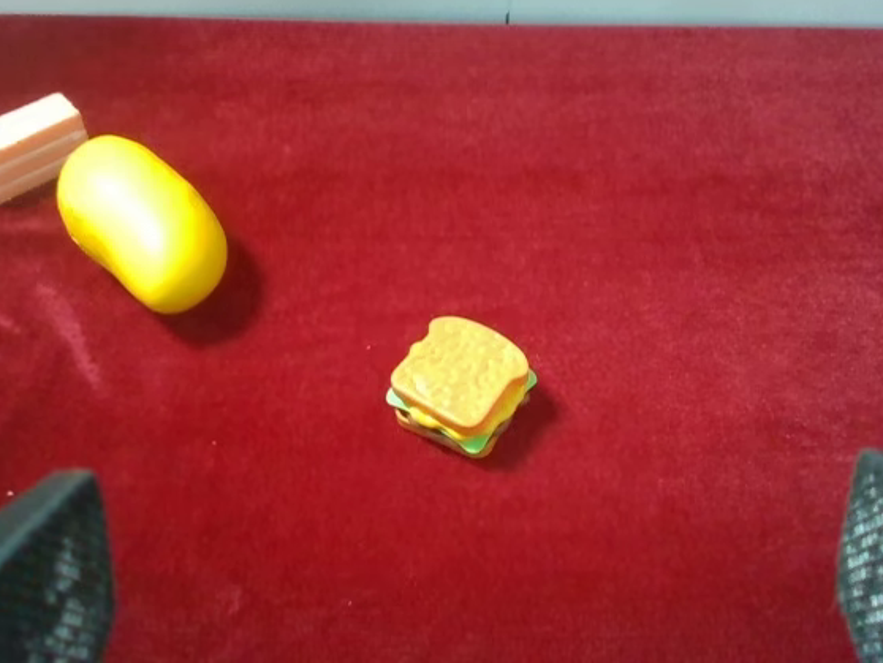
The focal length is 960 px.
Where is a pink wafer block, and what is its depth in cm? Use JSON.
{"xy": [18, 147], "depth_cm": 53.3}
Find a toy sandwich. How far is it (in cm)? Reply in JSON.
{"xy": [462, 382], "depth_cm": 42.6}
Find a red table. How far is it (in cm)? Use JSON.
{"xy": [697, 220], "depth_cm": 53.1}
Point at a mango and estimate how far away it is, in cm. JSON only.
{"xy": [143, 220], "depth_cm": 46.3}
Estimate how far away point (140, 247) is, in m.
0.459
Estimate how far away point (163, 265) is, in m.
0.455
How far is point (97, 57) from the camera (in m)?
0.635
